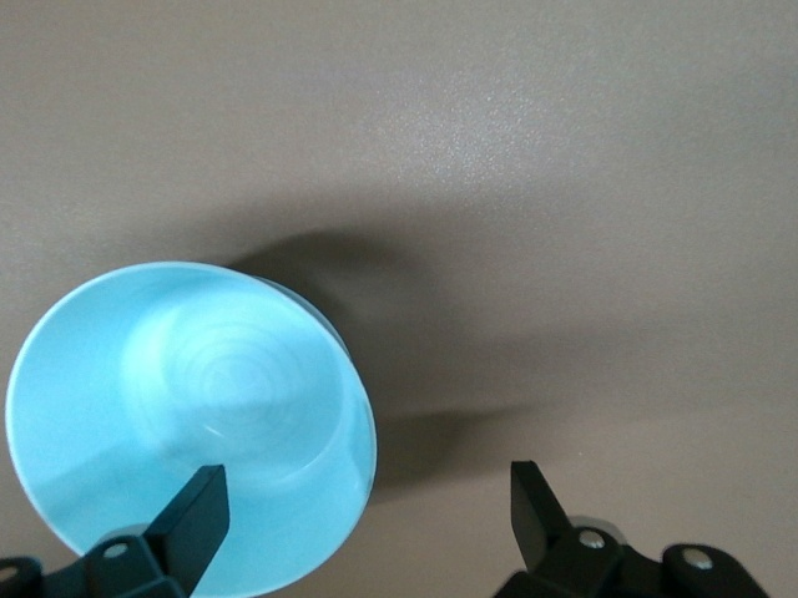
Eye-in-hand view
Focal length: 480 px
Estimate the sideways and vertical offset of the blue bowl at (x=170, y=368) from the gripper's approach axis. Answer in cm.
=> 8 left and 3 up
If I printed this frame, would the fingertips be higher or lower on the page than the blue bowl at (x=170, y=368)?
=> lower
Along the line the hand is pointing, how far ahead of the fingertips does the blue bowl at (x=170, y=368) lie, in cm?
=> 4
